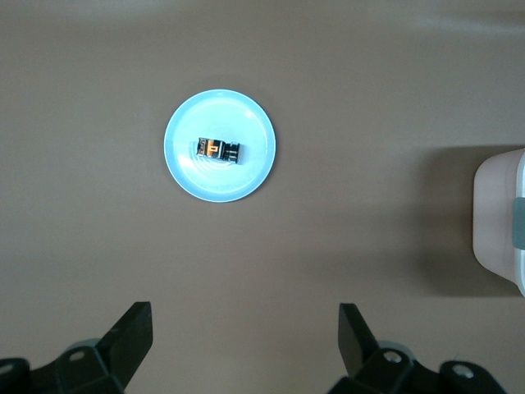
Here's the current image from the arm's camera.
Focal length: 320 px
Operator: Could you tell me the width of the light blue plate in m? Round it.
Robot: That'd be about 0.19m.
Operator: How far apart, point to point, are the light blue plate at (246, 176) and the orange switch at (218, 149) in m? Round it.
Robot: They're about 0.07m apart.
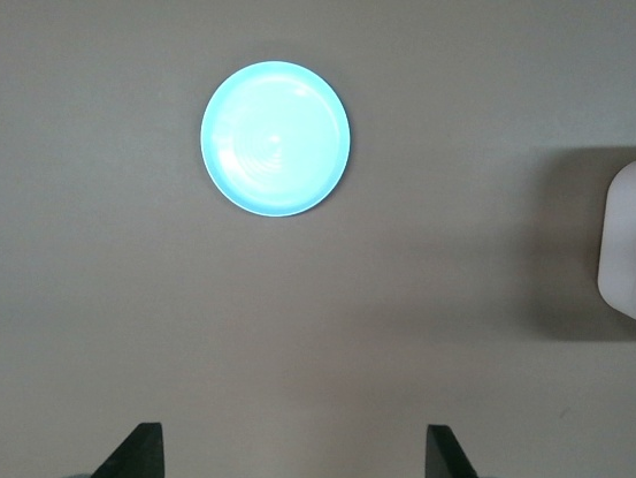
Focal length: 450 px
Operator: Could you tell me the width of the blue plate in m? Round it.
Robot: That'd be about 0.19m.
